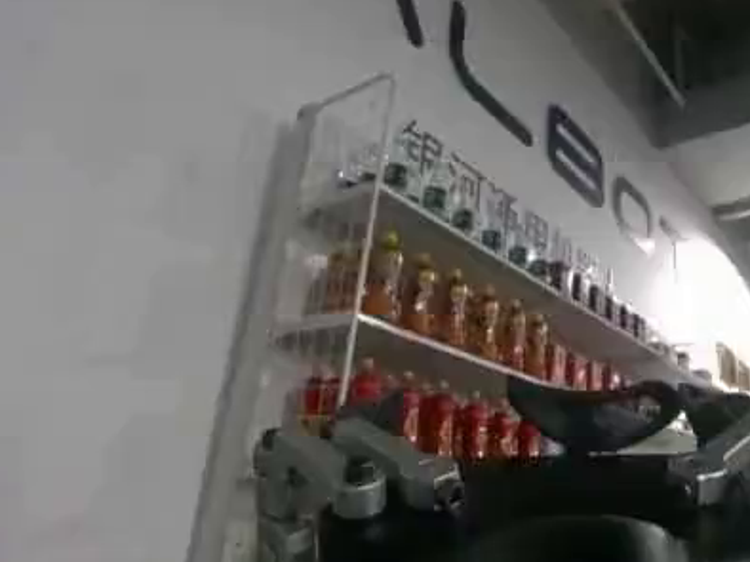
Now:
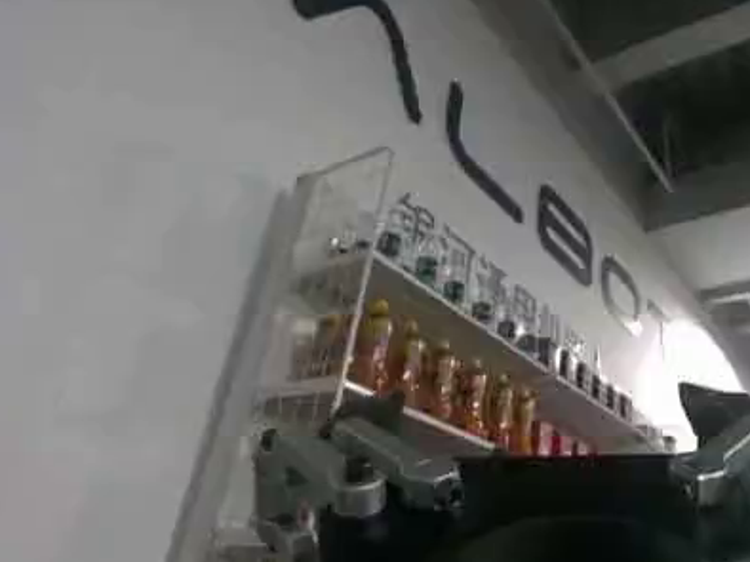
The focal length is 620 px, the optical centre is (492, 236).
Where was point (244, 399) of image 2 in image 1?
[261, 336]
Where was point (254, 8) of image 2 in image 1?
out of view
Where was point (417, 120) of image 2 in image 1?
[419, 44]
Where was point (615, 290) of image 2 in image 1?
[627, 210]
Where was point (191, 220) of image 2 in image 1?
[193, 158]
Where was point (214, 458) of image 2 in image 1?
[236, 392]
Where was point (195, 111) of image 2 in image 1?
[187, 45]
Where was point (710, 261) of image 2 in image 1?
[724, 177]
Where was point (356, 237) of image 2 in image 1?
[362, 169]
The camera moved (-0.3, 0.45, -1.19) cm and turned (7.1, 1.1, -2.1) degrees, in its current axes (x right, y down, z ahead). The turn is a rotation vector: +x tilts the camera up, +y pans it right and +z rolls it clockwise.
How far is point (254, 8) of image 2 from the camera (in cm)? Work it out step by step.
Same point in image 1: out of view, so can't triangulate
Estimated depth ≈ 84.1 cm
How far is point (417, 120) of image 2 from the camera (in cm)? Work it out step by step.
Same point in image 1: (419, 44)
Lens distortion: small
Corrected for the turn = (419, 44) rotated by (-7.1, -1.1, 2.1) degrees = (415, 122)
Shift in x = 415 − 417 = -2 px, too small to triangulate
Estimated depth ≈ 109.5 cm
